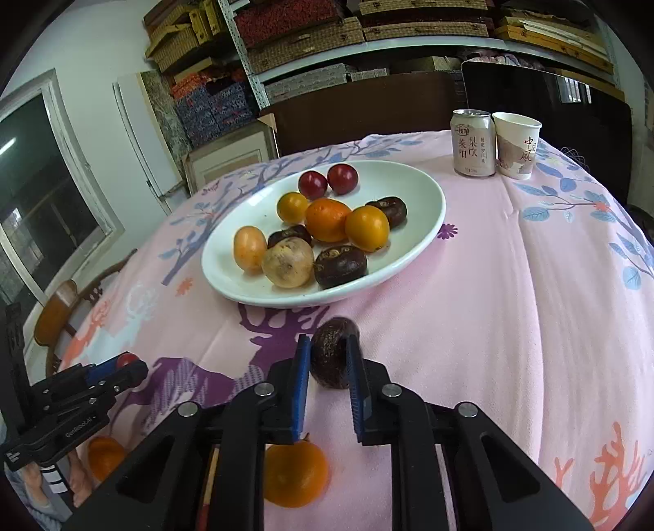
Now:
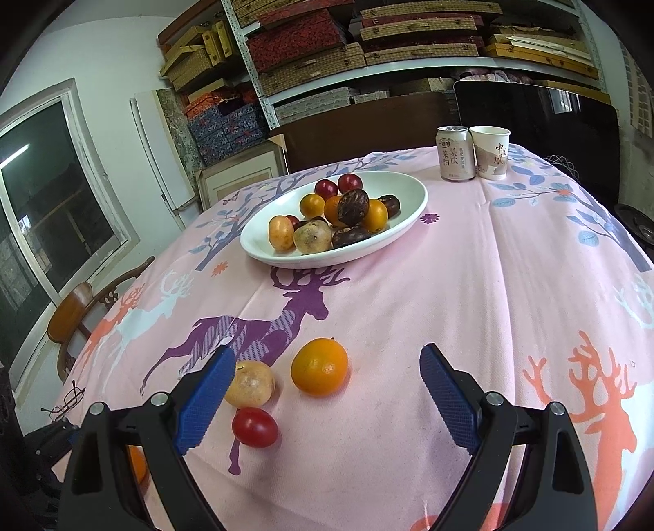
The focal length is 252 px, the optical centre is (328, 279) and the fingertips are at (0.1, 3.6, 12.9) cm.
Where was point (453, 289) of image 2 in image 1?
[478, 354]
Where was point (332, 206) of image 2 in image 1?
[316, 212]
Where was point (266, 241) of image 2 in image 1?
[232, 260]
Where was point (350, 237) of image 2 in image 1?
[339, 267]
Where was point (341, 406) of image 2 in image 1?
[319, 512]
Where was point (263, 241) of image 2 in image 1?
[230, 258]
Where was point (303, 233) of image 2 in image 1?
[273, 260]
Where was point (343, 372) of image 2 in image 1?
[320, 482]
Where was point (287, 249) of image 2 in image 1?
[257, 272]
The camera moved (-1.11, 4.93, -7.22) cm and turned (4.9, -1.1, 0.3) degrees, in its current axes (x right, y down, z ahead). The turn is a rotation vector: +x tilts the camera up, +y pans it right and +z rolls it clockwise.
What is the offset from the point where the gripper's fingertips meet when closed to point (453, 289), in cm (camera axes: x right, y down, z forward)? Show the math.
Match in image 1: (478, 354)
Lens distortion: too large to triangulate
Depth by eye: about 19.9 cm
Right of the camera: about 10.7 cm
Down from the camera: about 0.9 cm
From the fingertips = (right, down, depth) - fingertips = (10.7, 0.9, 19.9) - (0.1, 3.6, 12.9) = (10.6, -2.7, 7.0) cm
If I closed now, would that point be between the fingertips? no
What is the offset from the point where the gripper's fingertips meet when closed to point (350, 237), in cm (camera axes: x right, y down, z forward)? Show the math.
Match in image 1: (339, 267)
Lens distortion: small
Corrected for the turn = (339, 267) rotated by (-4.9, 1.1, -0.3) degrees = (344, 288)
Shift in y = 288 - 237 = 51 px
Pixels from centre = 288 - 279 = 9 px
Depth = (focal length * move down - pixels from centre * move ahead) / shift = (252 * 4.93 - 9 * (-7.22)) / 51 = (1242.36 - (-64.98)) / 51 = 1307.34 / 51 = 25.6 cm
Right of the camera = (x - centre x) * depth / focal length = (350 - 328) * 25.6 / 252 = 2.2 cm
Down from the camera = (y - centre y) * depth / focal length = (237 - 279) * 25.6 / 252 = -4.3 cm
From the fingertips = (right, down, depth) - fingertips = (2.2, -4.3, 25.6) - (0.1, 3.6, 12.9) = (2.1, -7.9, 12.7) cm
If I closed now, would that point be between the fingertips? no
